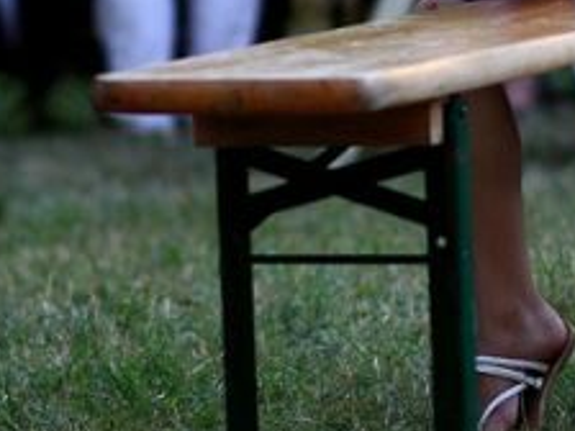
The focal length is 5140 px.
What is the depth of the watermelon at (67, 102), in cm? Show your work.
Opposite edges: (40, 115), (99, 115)
Actual size: about 18.7 cm
Size in the image = 99 - 40 = 59 px
Distance from the camera = focal length * actual size / size in the image = 5140 * 18.7 / 59 = 1629.1 cm
